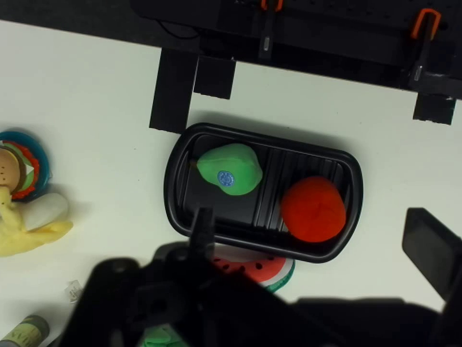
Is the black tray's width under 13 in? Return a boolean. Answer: True
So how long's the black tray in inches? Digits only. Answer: 10.2
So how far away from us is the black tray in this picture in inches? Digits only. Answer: 19.4
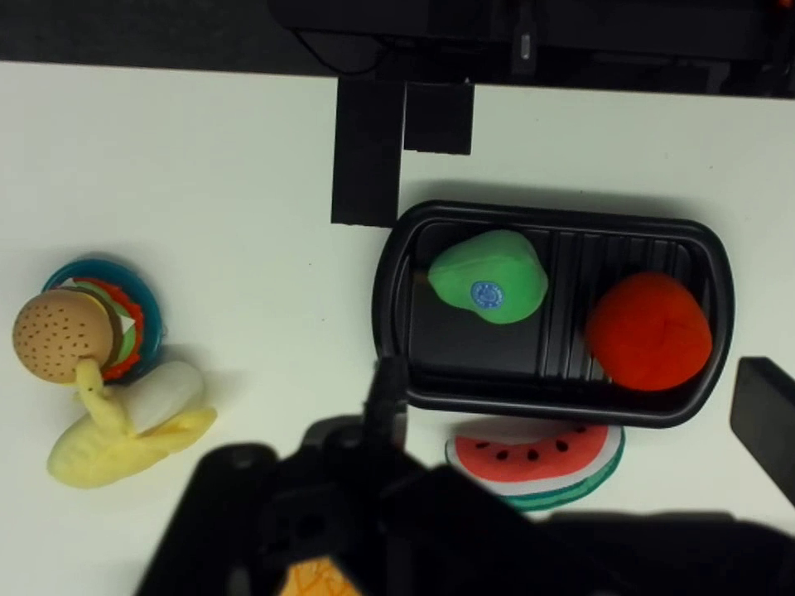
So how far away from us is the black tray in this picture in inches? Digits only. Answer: 18.4
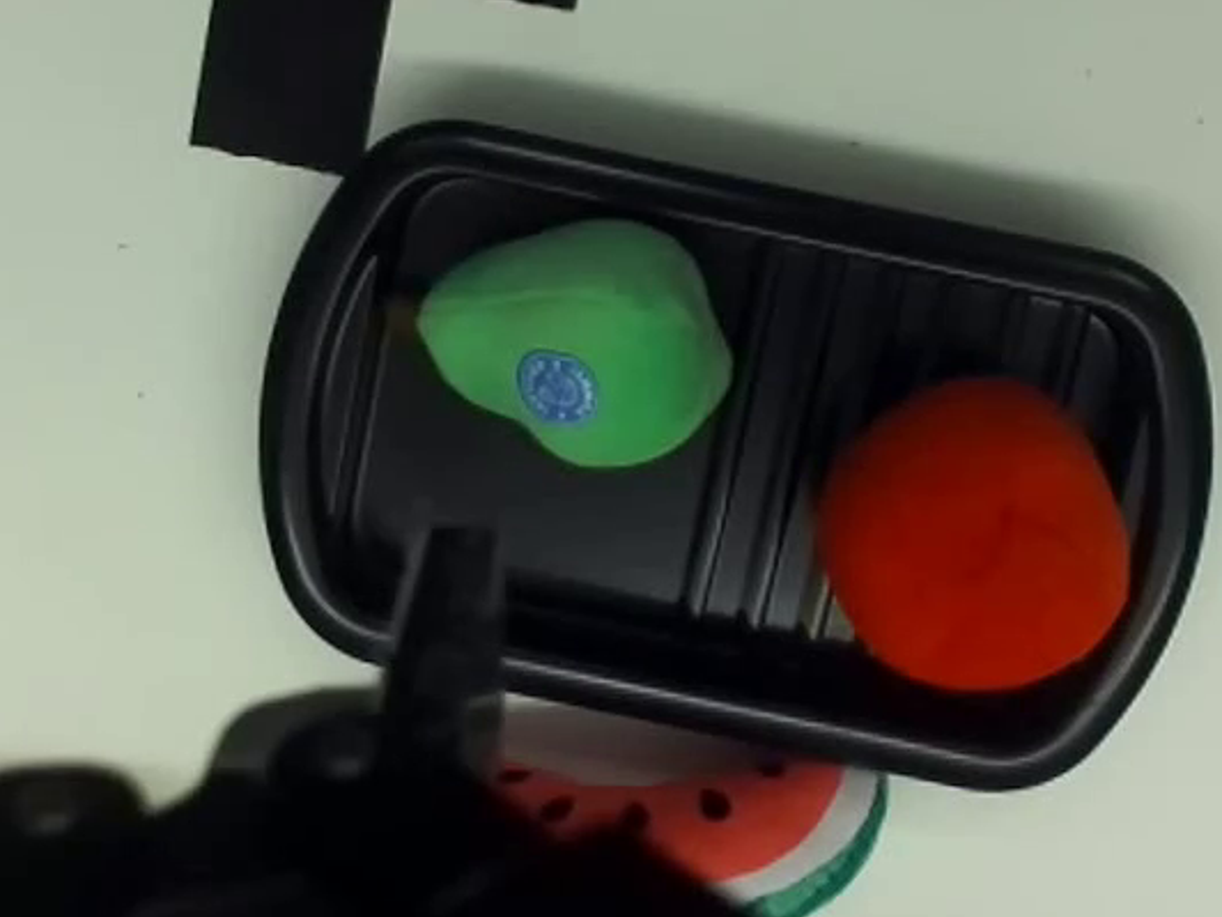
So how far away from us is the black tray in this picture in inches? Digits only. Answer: 19.3
